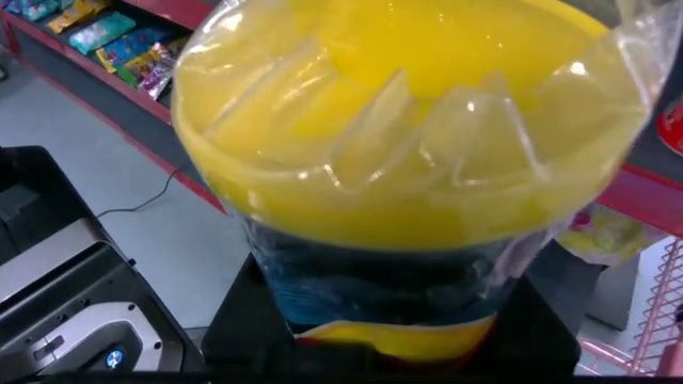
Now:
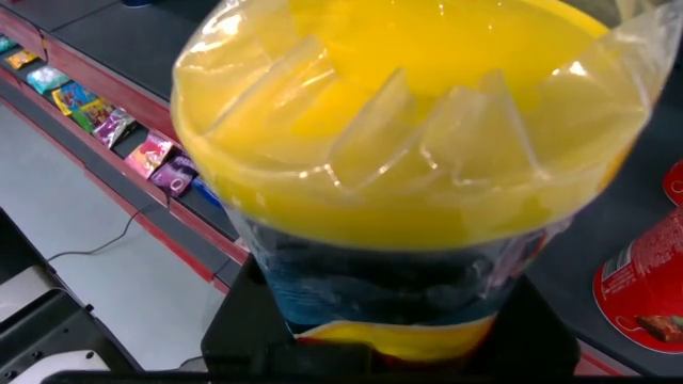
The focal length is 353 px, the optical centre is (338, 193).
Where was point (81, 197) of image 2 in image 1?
[121, 160]
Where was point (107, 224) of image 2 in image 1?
[147, 183]
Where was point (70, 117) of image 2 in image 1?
[115, 74]
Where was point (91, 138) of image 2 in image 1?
[136, 92]
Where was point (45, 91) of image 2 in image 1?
[88, 51]
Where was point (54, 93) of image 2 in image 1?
[98, 52]
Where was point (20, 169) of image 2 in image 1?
[62, 135]
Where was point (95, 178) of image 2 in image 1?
[133, 141]
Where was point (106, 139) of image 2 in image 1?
[151, 91]
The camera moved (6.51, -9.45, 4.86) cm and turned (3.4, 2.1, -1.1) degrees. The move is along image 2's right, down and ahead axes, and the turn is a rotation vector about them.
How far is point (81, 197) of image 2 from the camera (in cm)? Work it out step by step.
In image 1: (121, 160)
Lens distortion: small
Without the rotation = (121, 160) rotated by (-3.4, -2.1, 1.1) degrees = (104, 176)
Shift in x = 104 - 81 = 23 px
Pixels from centre = 104 - 338 = -234 px
Depth = (focal length * move right - pixels from centre * move ahead) / shift = (353 * 6.51 - (-234) * 4.86) / 23 = (2298.03 - (-1137.24)) / 23 = 3435.27 / 23 = 149.4 cm
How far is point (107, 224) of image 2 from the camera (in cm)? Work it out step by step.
In image 1: (147, 183)
Lens distortion: small
Without the rotation = (147, 183) rotated by (-3.4, -2.1, 1.1) degrees = (130, 200)
Shift in y = 200 - 224 = -24 px
Pixels from centre = 200 - 193 = 7 px
Depth = (focal length * move down - pixels from centre * move ahead) / shift = (353 * (-9.45) - 7 * 4.86) / (-24) = (-3335.85 - 34.02) / (-24) = -3369.87 / (-24) = 140.4 cm
